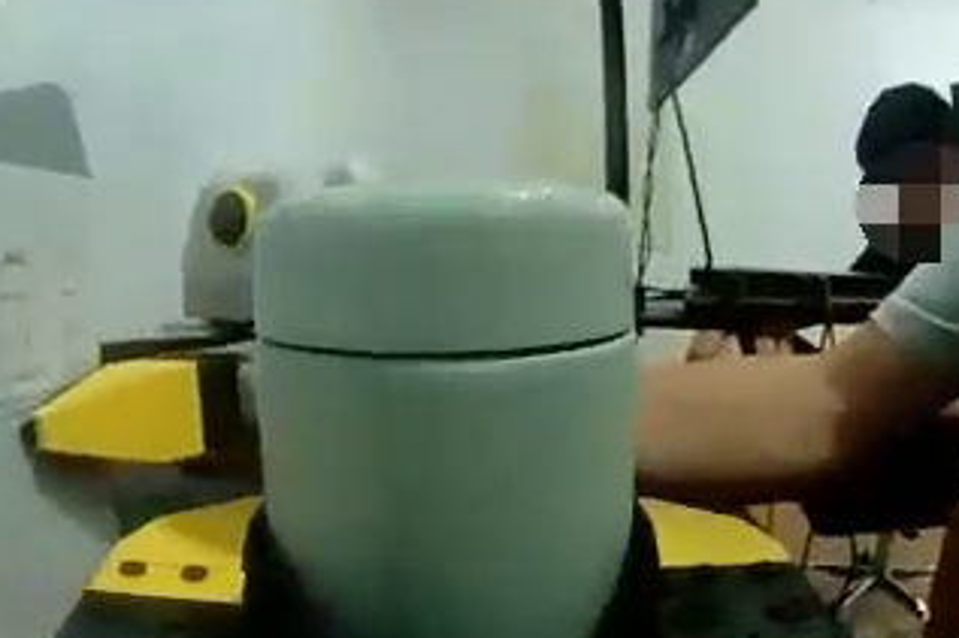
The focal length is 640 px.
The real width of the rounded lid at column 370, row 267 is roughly 0.8 in.
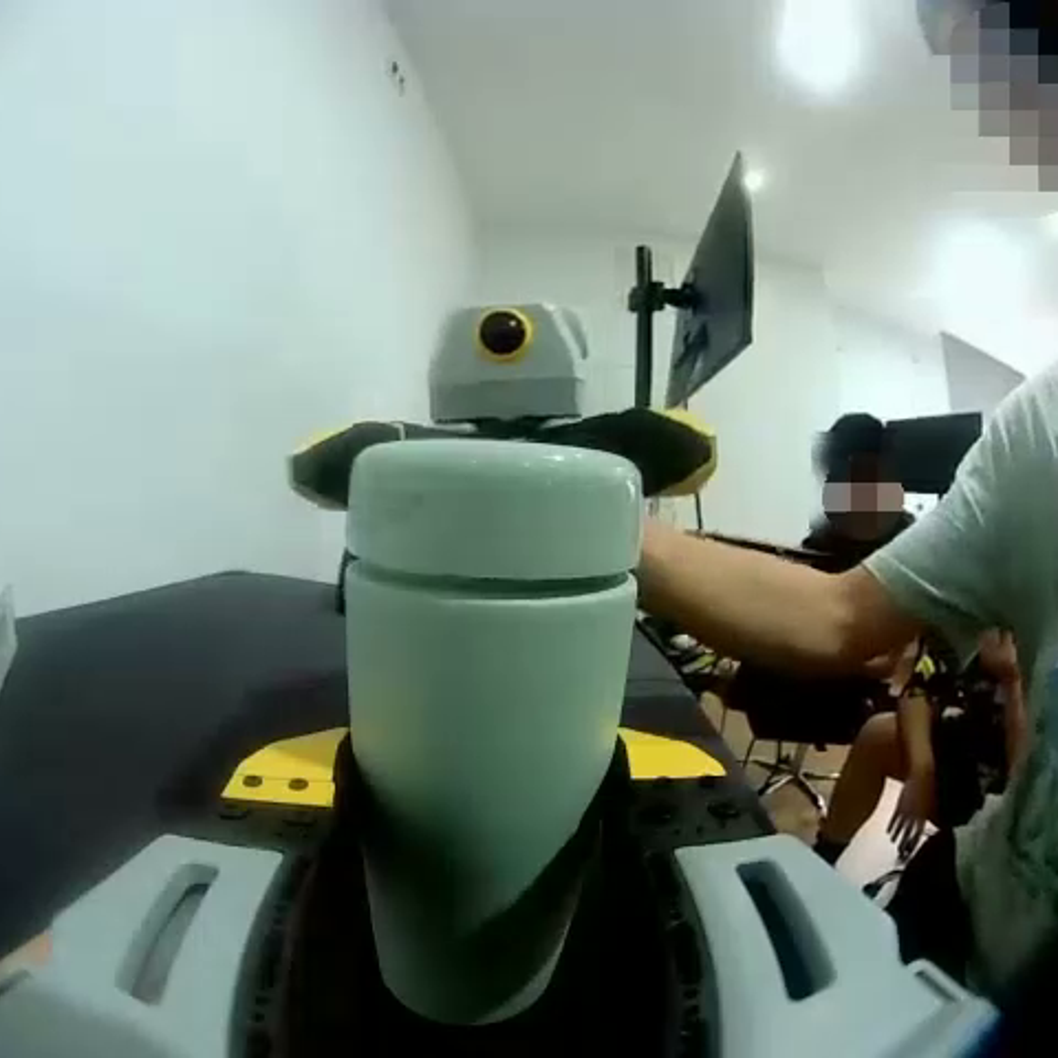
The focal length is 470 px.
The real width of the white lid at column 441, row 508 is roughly 0.8 in.
